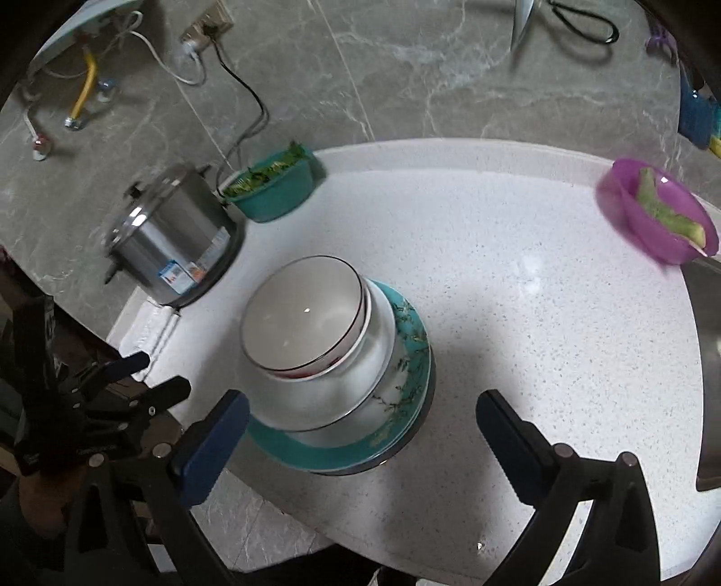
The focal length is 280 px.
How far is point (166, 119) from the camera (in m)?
0.433
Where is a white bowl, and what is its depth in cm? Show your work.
Pixel: (304, 318)
Endpoints: (252, 362), (357, 274)
Size in the image = sqrt((357 - 252)**2 + (362 - 274)**2) = 137 px
Physical size ~ 11.1 cm
Depth = focal length * physical size / size in the image = 280 * 11.1 / 137 = 22.7 cm
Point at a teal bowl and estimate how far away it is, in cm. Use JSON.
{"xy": [279, 196], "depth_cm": 47.7}
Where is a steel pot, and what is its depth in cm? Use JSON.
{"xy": [174, 236], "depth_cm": 36.4}
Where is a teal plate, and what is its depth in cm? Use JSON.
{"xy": [301, 456], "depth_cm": 21.7}
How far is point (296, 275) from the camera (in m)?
0.242
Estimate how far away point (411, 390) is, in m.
0.223
